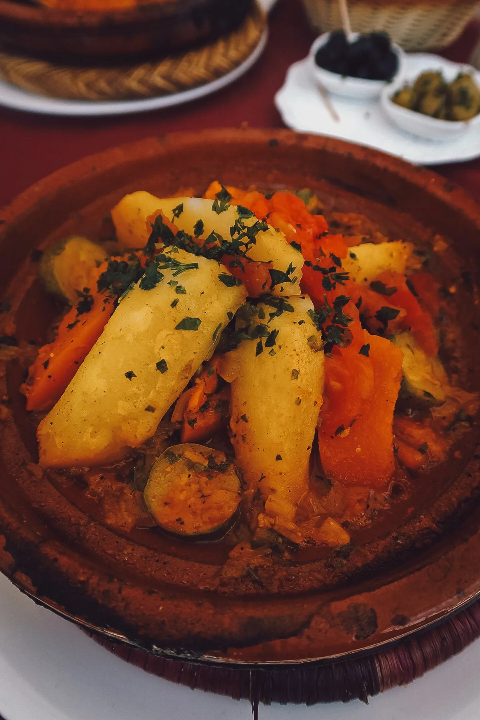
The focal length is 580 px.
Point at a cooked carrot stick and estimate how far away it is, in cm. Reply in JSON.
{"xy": [65, 352], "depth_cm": 24.9}
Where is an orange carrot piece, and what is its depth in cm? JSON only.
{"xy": [370, 421], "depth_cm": 23.8}
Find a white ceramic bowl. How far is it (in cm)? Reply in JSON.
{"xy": [348, 81], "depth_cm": 47.6}
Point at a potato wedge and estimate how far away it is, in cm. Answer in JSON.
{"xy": [277, 408], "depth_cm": 22.5}
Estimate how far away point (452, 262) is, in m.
0.303
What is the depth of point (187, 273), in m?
0.226
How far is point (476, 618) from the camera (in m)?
0.242
